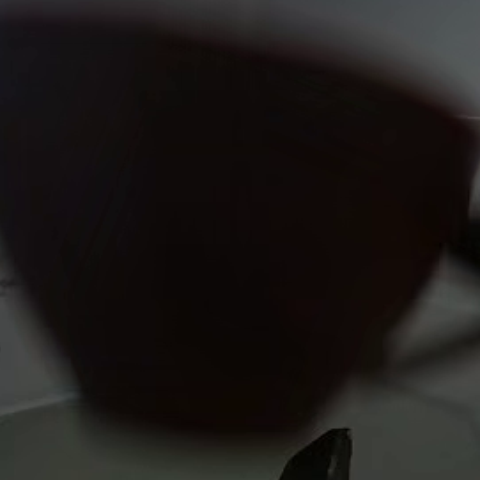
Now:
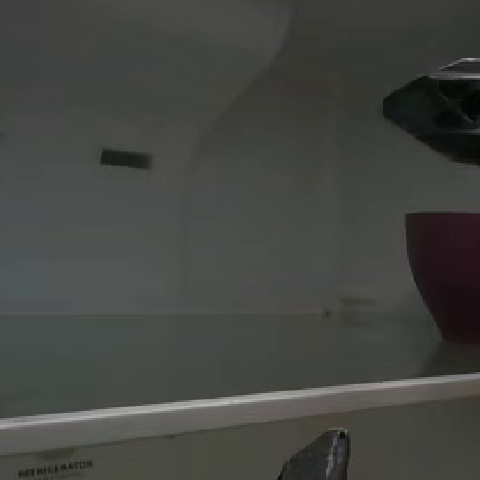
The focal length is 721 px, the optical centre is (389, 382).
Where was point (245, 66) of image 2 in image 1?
out of view
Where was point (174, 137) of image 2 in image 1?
out of view
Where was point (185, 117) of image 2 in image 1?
out of view
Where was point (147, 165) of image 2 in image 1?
out of view
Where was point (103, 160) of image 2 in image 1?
out of view
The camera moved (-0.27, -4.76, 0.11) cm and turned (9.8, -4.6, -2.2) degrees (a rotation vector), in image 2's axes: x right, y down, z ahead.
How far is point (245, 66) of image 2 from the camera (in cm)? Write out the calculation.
Same point in image 1: out of view, so can't triangulate
Depth by eye ≈ 43.7 cm
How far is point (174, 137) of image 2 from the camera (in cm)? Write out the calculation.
Same point in image 1: out of view, so can't triangulate
Depth by eye ≈ 44.1 cm
